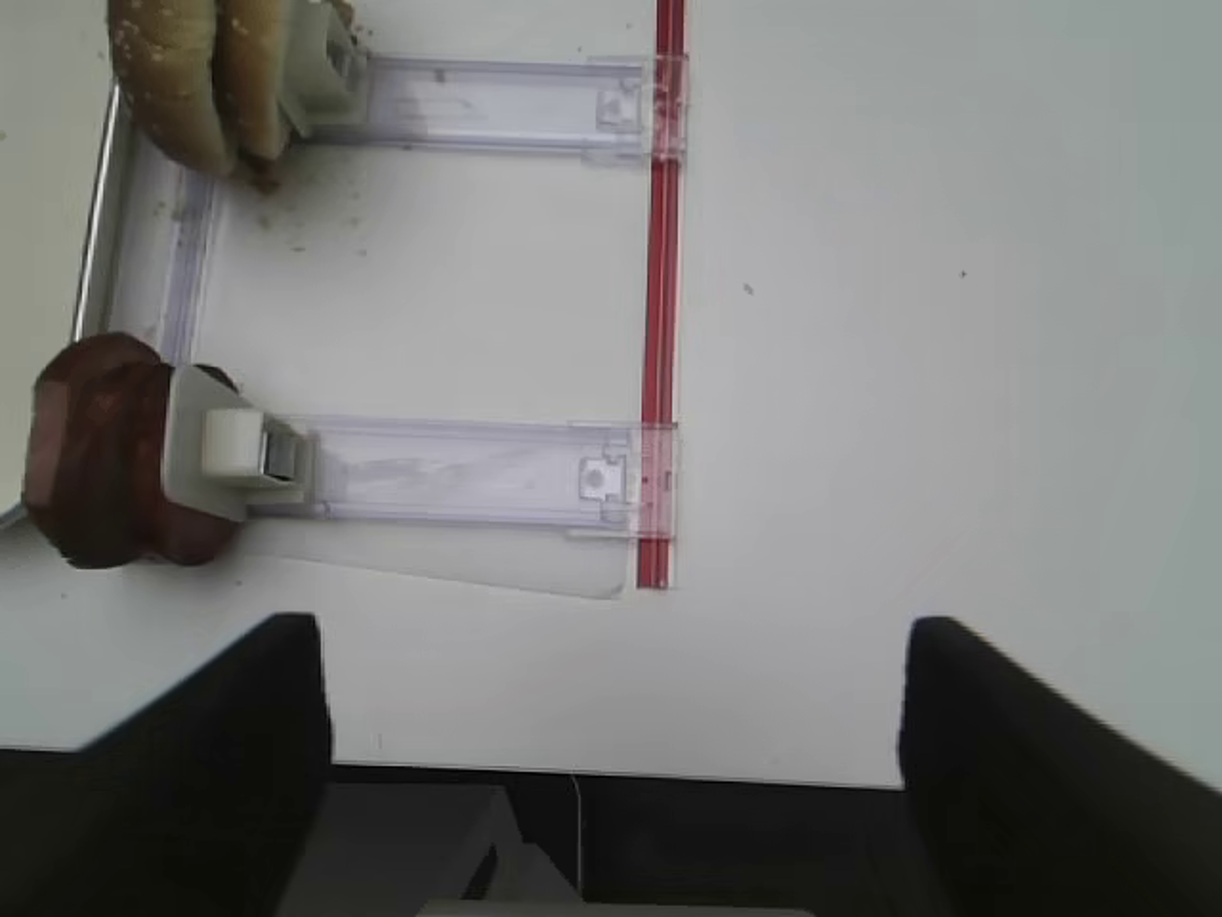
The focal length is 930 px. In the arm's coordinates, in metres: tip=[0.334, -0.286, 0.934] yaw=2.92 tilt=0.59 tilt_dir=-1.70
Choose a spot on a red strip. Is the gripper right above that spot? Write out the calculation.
Red strip: pixel (663, 211)
Going straight down, the gripper lands at: (643, 651)
Gap right in the image ≈ 0.007 m
Gap up in the image ≈ 0.151 m
Image right, in the arm's axes = (cos(yaw), sin(yaw)) = (cos(2.92), sin(2.92)) = (-0.976, 0.220)
Image up, in the arm's axes = (-sin(yaw), cos(yaw)) = (-0.220, -0.976)
Move = gap right × image right + gap up × image up = 0.007 × (-0.976, 0.220) + 0.151 × (-0.220, -0.976) = (-0.040, -0.146) m
New position = tip + move = (0.334, -0.286) + (-0.040, -0.146) = (0.294, -0.432) m
Length of the move = √((-0.040)² + (-0.146)²) = 0.151 m
Lined up (within 0.02 m)? 0.151 ≥ 0.02, so no
